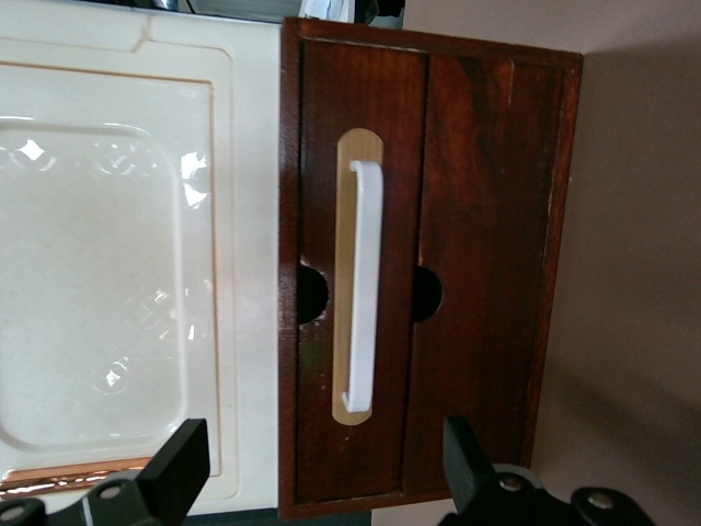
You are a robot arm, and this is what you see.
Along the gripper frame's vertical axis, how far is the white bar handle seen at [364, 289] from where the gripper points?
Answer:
Up: 2.3 centimetres.
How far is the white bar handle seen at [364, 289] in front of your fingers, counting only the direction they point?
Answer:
10.2 centimetres.
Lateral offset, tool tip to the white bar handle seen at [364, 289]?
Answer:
Right: 1.9 centimetres.
